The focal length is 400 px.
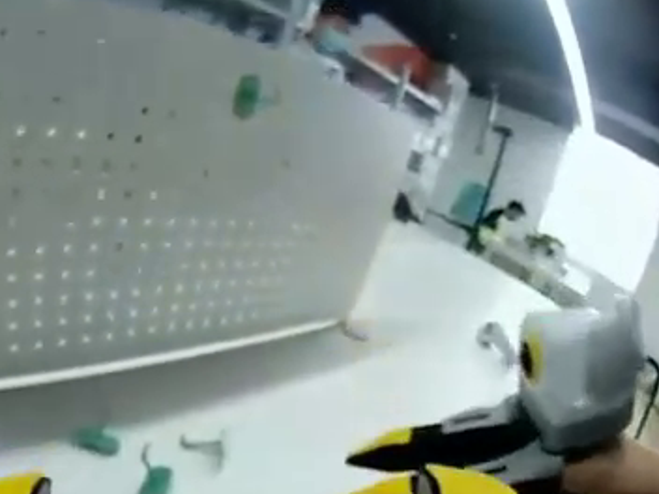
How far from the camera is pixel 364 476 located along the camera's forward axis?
0.377 meters

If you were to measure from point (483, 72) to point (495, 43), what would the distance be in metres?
0.741

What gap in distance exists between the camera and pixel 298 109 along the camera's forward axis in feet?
1.403

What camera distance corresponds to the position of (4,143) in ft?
0.709

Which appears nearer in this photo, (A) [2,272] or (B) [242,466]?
(A) [2,272]

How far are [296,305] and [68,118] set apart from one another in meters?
0.414

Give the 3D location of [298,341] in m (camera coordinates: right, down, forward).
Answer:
(-0.045, 0.143, 0.594)

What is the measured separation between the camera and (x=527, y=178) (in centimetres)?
468.4

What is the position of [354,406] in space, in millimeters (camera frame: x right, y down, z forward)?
(40, 205, 491)

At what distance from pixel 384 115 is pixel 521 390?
0.433m

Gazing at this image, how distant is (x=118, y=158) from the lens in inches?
11.70

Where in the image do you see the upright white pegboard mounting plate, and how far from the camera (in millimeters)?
[75, 191], 278 millimeters

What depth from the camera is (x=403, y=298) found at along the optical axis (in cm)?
95.5

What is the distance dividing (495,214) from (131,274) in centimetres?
440.5

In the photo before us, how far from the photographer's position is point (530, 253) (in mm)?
3557

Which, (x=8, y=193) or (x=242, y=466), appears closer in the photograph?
(x=8, y=193)

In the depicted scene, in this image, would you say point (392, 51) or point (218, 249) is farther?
point (392, 51)

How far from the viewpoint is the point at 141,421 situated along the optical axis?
13.01 inches
